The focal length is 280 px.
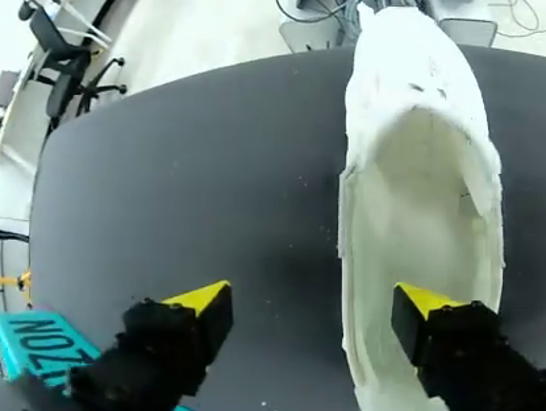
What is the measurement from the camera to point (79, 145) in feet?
1.389

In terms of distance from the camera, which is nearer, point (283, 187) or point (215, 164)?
point (283, 187)

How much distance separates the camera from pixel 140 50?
1.767 meters

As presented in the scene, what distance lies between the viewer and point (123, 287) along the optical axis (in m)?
0.309

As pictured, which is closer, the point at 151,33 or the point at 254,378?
the point at 254,378

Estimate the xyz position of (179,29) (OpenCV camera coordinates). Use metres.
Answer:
(-0.708, -1.220, 1.608)

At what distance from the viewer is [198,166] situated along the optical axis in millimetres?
282

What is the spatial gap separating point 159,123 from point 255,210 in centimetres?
18.5

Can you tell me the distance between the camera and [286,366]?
0.213 m

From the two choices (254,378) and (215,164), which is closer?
(254,378)

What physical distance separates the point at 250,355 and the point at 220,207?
0.463ft

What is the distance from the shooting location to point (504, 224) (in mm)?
159

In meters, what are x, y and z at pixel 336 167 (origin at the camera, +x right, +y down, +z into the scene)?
(0.052, -0.031, 0.222)

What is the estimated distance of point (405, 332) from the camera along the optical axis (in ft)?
0.289

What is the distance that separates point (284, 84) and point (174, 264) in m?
0.215

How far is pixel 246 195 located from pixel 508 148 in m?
0.236

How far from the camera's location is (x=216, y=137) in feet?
0.911
